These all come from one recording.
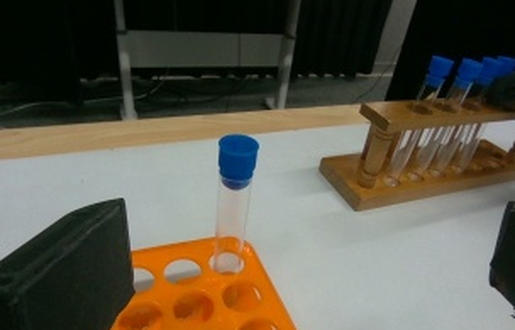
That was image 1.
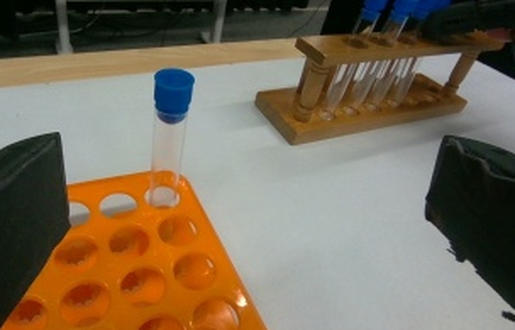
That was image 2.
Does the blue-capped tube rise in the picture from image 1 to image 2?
yes
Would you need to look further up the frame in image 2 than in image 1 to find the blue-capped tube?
yes
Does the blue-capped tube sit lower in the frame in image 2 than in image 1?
no
